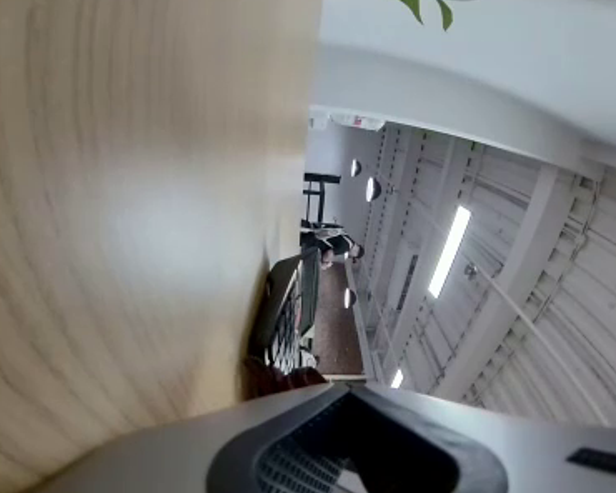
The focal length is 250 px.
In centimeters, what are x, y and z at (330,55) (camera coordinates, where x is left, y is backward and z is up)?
(-8.0, -100.7, 88.3)

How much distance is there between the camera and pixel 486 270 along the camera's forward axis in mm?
2668

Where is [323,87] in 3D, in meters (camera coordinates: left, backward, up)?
(-0.059, -1.095, 0.763)

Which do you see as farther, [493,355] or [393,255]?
[393,255]

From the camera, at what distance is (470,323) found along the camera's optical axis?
2.877 metres

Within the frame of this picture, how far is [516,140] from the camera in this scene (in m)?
1.125

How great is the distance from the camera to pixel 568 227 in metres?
1.509

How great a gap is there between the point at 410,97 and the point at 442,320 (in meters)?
3.609

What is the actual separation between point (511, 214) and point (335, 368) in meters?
3.980

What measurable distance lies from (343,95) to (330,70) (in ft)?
0.440

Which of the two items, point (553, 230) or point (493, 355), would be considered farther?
point (493, 355)

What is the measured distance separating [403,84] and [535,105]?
760mm

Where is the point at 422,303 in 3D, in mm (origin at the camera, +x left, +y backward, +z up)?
(-2103, -4258, -1066)

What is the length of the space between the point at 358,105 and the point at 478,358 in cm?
299.7

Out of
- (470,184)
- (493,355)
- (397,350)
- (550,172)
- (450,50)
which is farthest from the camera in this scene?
(397,350)

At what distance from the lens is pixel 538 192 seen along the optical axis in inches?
61.82

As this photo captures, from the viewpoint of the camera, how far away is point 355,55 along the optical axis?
3.269 feet

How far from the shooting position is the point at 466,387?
8.784ft

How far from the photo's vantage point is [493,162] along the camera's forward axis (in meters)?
2.606

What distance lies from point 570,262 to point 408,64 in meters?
2.110

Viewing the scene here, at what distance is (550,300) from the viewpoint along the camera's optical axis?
1658mm

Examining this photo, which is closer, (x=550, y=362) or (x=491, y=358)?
(x=550, y=362)

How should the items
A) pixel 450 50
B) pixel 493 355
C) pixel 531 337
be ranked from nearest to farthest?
pixel 450 50 < pixel 531 337 < pixel 493 355
